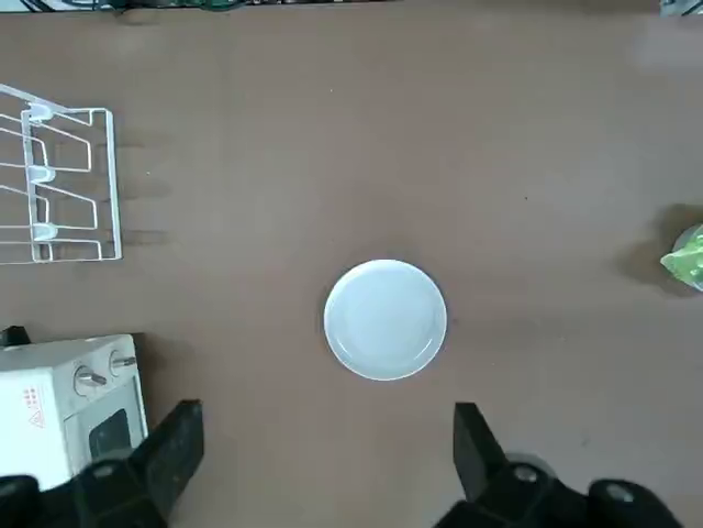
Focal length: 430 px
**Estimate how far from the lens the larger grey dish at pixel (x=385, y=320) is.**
0.661 metres

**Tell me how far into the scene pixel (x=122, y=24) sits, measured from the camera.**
0.641 metres

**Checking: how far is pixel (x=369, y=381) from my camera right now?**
0.677 metres

